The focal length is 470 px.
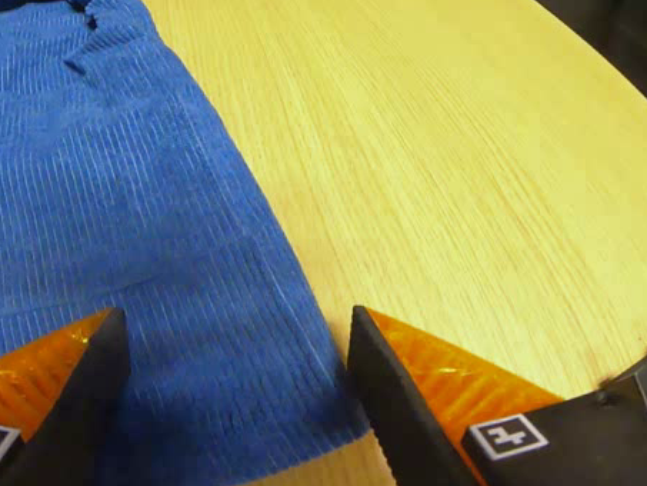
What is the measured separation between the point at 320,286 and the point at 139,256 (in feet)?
0.236

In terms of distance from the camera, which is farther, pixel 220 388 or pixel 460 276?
pixel 460 276

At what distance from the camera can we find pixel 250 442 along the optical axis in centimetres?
13.9

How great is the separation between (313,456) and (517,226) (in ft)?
0.493

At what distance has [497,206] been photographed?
0.724ft

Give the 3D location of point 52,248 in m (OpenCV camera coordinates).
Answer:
(-0.106, 0.007, 0.159)

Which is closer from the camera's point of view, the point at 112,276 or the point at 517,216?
the point at 112,276

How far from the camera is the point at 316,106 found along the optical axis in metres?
0.238

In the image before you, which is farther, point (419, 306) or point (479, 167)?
point (479, 167)

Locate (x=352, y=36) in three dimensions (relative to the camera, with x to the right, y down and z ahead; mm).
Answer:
(25, -157, 284)

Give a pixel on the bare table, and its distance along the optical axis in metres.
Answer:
(477, 136), 0.246 metres

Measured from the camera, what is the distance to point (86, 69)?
214mm

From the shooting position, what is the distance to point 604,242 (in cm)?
22.2

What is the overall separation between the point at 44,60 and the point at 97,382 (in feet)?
0.724

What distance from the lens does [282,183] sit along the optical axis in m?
0.206

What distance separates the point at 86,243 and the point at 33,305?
0.036 m

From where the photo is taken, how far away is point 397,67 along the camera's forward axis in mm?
270

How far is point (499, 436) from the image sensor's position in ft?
0.275
